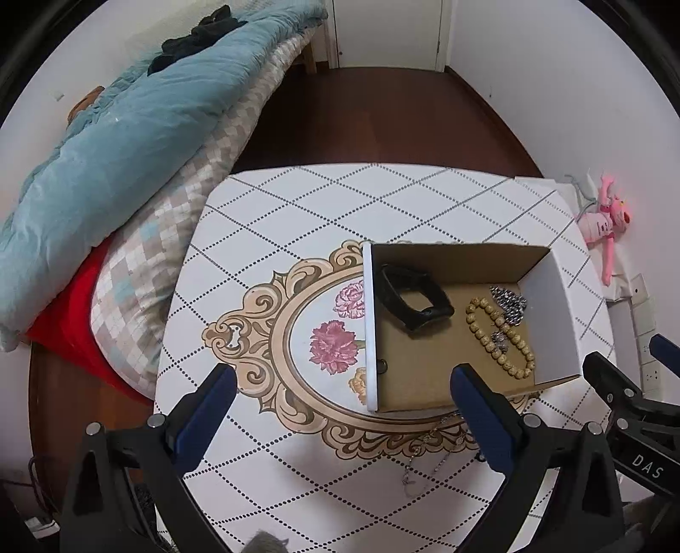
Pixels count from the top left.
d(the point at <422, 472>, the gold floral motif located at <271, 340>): 18.5 cm
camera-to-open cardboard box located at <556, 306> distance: 17.5 cm
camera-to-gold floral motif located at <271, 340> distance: 23.7 cm
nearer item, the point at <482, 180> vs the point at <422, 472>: the point at <422, 472>
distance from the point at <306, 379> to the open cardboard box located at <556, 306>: 23.8 cm
